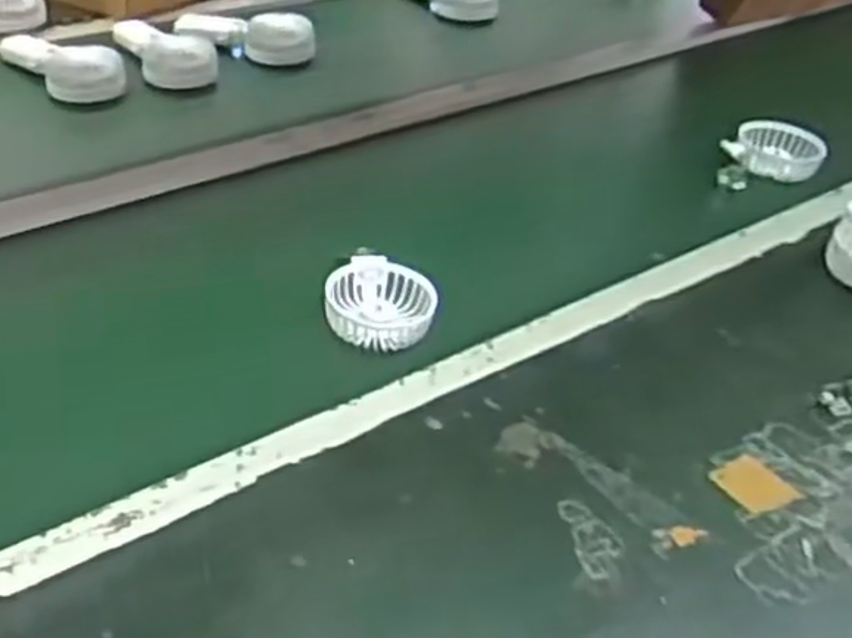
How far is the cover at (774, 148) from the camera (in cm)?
110.5
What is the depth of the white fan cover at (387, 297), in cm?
82.2
